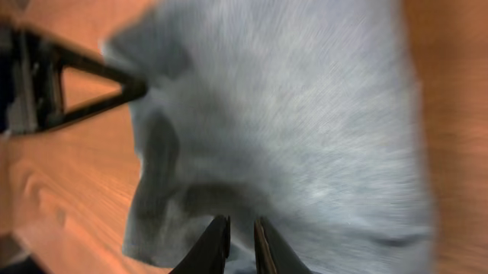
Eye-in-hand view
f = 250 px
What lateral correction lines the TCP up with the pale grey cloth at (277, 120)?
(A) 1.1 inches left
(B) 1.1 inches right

(B) 1.1 inches right

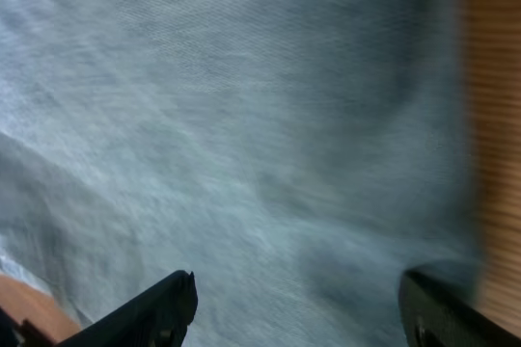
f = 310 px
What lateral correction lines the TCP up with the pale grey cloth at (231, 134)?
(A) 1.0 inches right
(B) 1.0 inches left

(B) 1.0 inches left

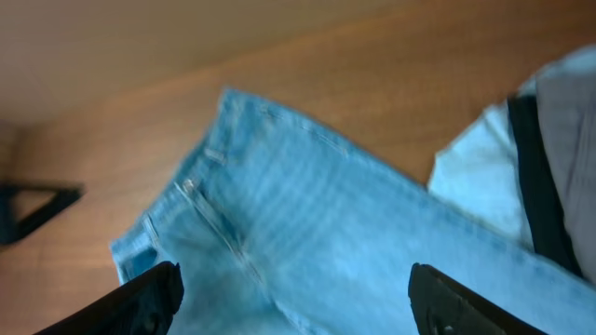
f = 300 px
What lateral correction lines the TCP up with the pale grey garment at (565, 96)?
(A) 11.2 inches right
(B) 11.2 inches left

(A) 11.2 inches right

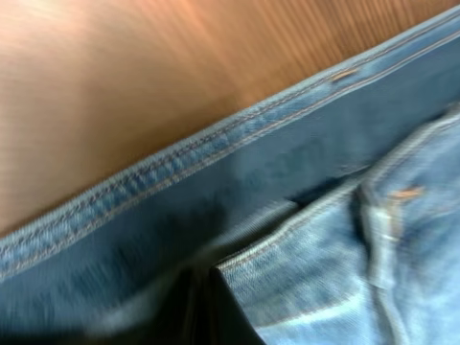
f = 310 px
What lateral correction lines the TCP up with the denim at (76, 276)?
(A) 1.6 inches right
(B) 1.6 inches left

(B) 1.6 inches left

